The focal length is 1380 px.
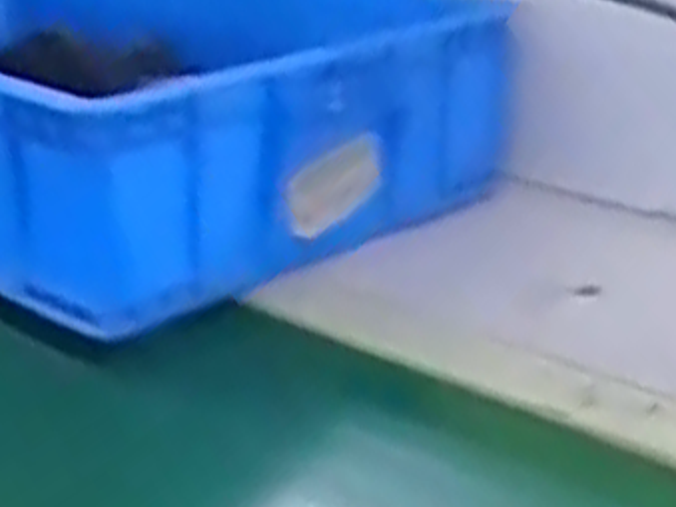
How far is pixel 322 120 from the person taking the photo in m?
0.898

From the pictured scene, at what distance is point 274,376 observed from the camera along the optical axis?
953mm

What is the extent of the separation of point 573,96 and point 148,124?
0.338 metres

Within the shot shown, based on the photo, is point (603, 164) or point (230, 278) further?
point (603, 164)

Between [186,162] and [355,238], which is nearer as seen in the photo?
[186,162]

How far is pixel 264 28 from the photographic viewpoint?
1.238 m

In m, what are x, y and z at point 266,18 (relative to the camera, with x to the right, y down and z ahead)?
(-0.065, -0.211, 1.243)

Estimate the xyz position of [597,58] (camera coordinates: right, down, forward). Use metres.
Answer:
(0.182, -0.136, 0.957)

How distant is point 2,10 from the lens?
164.2cm

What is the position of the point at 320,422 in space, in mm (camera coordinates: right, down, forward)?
(-12, 117, 973)

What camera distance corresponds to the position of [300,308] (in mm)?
898

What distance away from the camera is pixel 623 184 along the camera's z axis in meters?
0.975

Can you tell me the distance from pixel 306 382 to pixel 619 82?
0.302 meters

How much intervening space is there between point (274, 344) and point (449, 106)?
0.202 meters

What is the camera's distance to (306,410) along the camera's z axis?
96.6 centimetres

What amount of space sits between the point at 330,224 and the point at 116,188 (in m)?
0.200

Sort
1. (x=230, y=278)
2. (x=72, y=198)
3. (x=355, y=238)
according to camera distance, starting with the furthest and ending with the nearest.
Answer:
(x=355, y=238)
(x=230, y=278)
(x=72, y=198)

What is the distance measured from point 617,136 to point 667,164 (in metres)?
0.040

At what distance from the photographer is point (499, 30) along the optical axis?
102.0 cm

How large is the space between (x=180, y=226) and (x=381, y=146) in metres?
0.174

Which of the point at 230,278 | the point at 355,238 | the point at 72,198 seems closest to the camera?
the point at 72,198

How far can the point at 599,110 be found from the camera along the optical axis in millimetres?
969

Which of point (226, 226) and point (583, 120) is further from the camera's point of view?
point (583, 120)
